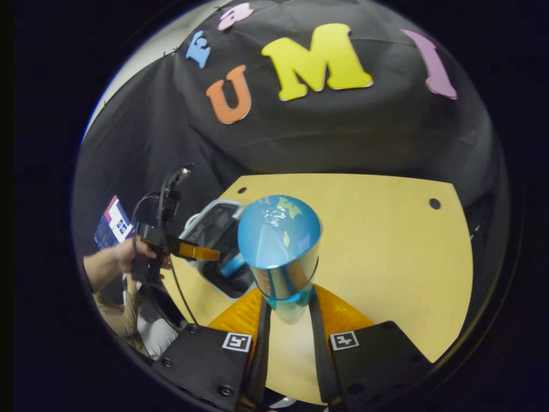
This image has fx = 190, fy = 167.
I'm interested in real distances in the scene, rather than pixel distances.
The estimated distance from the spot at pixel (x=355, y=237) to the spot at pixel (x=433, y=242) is nine inches.
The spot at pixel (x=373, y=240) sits seventeen inches from the camera.
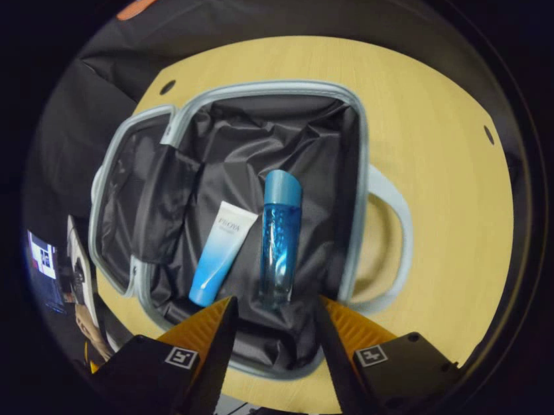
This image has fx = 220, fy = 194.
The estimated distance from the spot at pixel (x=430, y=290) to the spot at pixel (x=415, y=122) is eleven inches.
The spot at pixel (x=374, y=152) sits eleven inches from the camera.
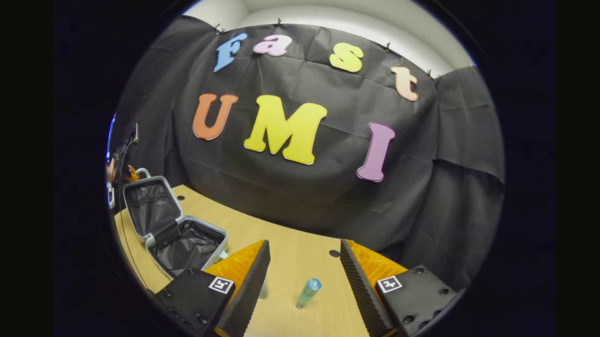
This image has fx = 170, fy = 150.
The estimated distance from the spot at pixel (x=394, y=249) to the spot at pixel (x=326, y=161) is twenty-eight inches.
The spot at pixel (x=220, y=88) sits twenty-nine inches from the camera.
